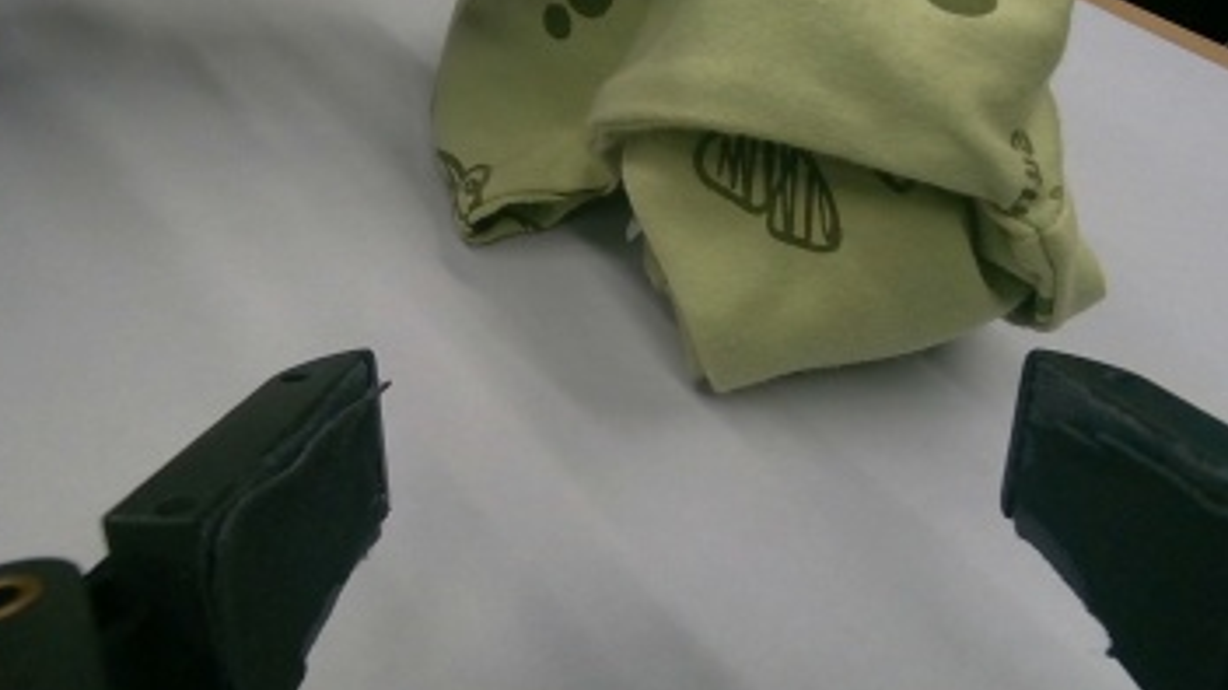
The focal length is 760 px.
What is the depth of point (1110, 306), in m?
0.211
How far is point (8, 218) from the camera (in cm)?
16.7
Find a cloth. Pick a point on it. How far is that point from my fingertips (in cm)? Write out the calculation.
Where the fingertips would meet: at (691, 394), depth ≈ 11.2 cm
Cloth: at (802, 110), depth ≈ 12.3 cm
Ahead = object depth − fingertip depth = 12.3 − 11.2 = 1.1 cm
Right of the fingertips ≈ 1.9 cm
Down from the fingertips ≈ -4.5 cm
Straight-line distance = √(ahead² + right² + down²) = √(1.1² + 1.9² + (-4.5)²) = 5.0 cm
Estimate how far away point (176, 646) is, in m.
0.060
